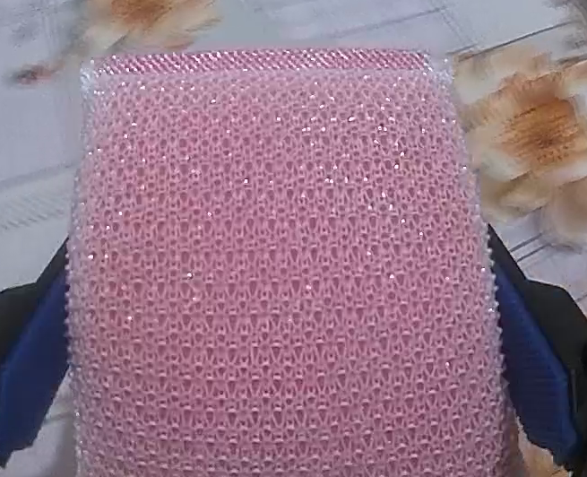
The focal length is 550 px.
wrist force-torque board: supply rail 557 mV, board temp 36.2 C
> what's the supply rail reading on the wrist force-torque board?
557 mV
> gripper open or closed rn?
It's open, with its fingers apart on either side of the pink pad.
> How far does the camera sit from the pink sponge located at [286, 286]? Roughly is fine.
9 cm
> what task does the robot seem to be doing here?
It seems to be grasping or handling a pink scrubbing sponge.
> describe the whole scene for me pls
A pink, sparkly mesh-covered pad that looks like a scrubbing sponge fills most of the view. Black and blue gripper fingers are on either side of it. Behind it is a pale surface with a printed pattern of orange-brown flowers and thin lines.
